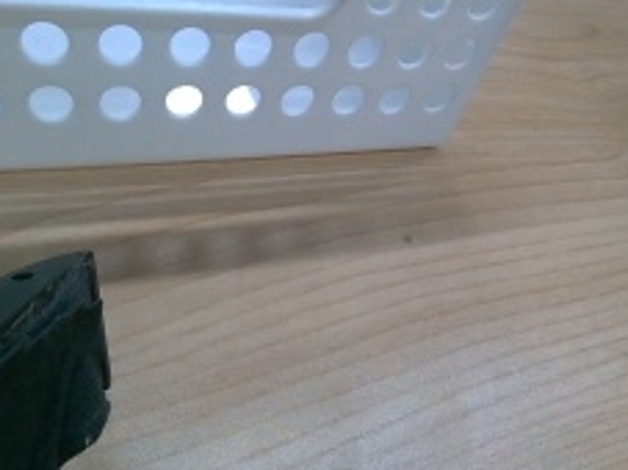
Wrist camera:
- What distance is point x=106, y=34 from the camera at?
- 5.1 in.
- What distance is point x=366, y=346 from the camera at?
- 5.5 in.
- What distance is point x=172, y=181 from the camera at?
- 6.3 in.
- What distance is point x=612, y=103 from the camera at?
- 10.1 in.
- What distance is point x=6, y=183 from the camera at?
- 5.8 in.
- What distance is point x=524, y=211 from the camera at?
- 7.4 in.
